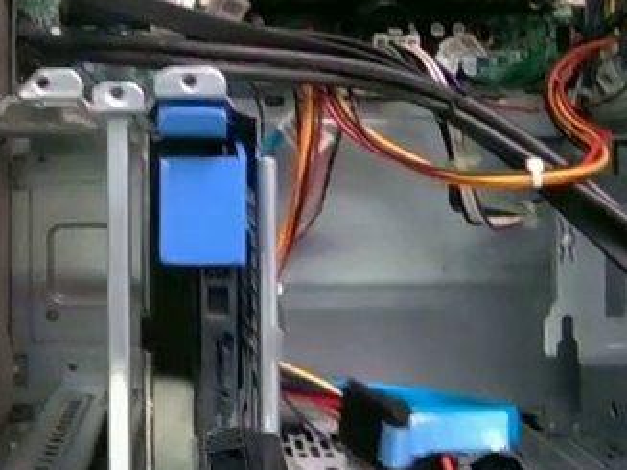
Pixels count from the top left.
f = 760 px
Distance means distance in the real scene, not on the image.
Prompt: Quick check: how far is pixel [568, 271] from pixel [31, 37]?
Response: About 8.8 inches.

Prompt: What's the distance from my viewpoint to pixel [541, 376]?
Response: About 14.5 inches.

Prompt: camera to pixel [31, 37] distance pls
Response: About 11.0 inches.

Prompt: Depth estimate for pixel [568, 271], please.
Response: About 11.9 inches.

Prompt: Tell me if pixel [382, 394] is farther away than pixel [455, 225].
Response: No.

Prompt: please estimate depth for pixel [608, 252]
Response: About 10.1 inches.

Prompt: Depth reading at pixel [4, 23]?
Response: About 11.7 inches.

